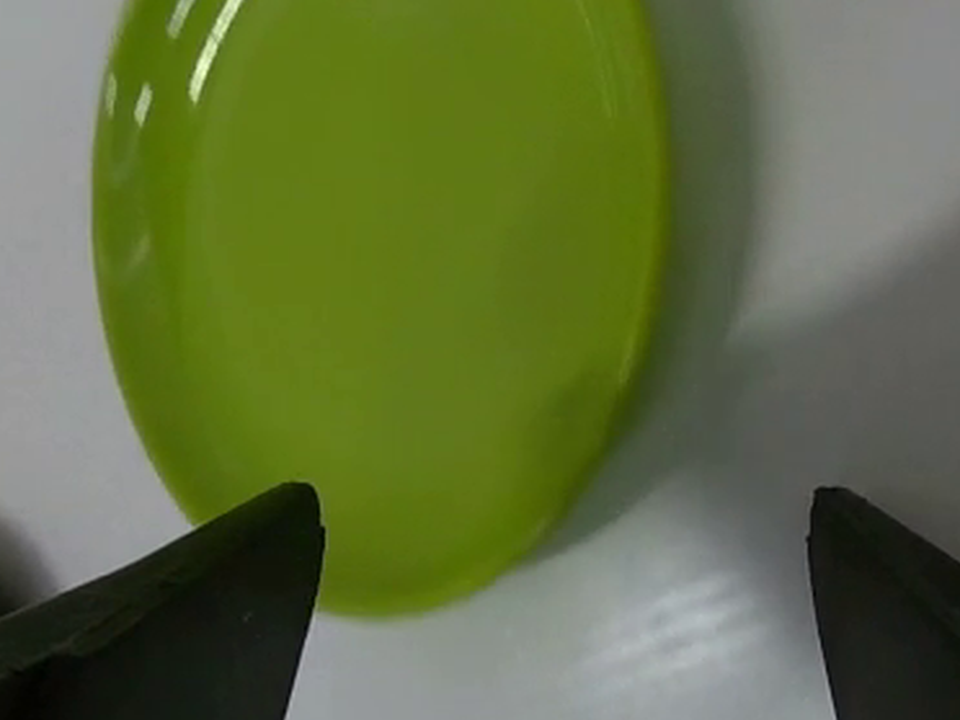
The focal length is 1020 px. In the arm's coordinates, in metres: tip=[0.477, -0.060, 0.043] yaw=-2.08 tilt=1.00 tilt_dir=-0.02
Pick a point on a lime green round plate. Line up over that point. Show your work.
Lime green round plate: pixel (385, 184)
Spot straight below the gripper: (644, 495)
Offset right in the image ≈ -0.052 m
Offset up in the image ≈ 0.054 m
Image right, in the arm's axes = (cos(yaw), sin(yaw)) = (cos(-2.08), sin(-2.08)) = (-0.487, -0.873)
Image up, in the arm's axes = (-sin(yaw), cos(yaw)) = (0.873, -0.487)
Move = offset right * image right + offset up * image up = -0.052 * (-0.487, -0.873) + 0.054 * (0.873, -0.487) = (0.072, 0.019) m
Target = tip + move = (0.477, -0.060) + (0.072, 0.019) = (0.549, -0.041) m
Distance to move = sqrt(0.072^2 + 0.019^2) = 0.074 m
Already lined up (within 0.02 m)? 0.074 >= 0.02, so no
